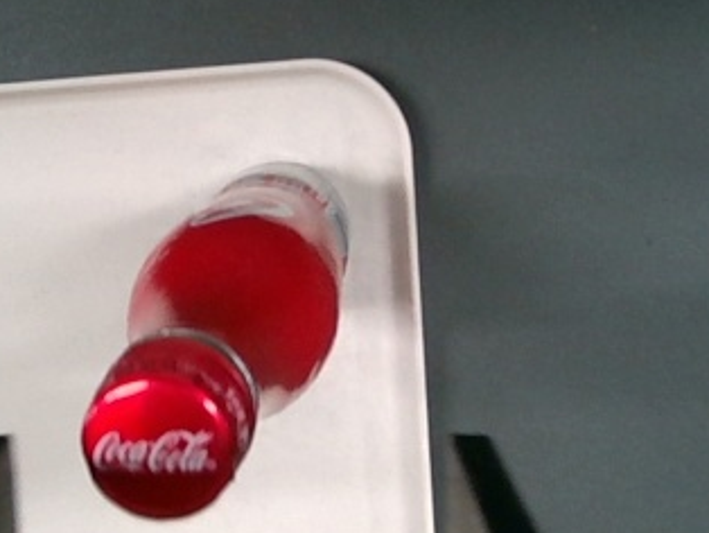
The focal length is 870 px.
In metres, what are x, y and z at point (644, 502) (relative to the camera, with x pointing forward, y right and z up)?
(0.349, 0.108, -0.087)

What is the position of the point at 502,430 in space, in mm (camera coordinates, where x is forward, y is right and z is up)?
(342, 55, -61)

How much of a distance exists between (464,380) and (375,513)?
0.062 meters

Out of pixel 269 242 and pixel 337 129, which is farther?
pixel 337 129

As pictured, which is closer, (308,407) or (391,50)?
(391,50)

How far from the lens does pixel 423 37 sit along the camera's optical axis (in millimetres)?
309

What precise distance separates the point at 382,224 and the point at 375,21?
0.242 feet

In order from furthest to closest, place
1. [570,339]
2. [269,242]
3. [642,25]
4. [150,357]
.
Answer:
[570,339] → [642,25] → [269,242] → [150,357]

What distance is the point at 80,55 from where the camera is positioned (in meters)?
0.308

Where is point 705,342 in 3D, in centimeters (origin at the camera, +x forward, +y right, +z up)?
(33.5, 12.8, -2.7)

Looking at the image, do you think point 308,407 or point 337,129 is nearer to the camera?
point 337,129

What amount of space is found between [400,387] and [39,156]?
16.1cm

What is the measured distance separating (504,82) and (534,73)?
1.1 centimetres

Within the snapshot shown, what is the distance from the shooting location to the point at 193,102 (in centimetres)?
31.2

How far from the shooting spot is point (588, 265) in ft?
1.077

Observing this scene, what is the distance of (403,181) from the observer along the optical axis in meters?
0.319

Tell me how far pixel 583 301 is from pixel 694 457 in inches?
2.87

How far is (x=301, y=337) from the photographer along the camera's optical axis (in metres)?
0.204

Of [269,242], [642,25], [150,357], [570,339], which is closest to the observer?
[150,357]

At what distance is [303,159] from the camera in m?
0.317

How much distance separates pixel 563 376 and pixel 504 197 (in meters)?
0.071

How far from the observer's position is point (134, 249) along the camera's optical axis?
324 millimetres

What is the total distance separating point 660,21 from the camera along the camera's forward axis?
1.013ft
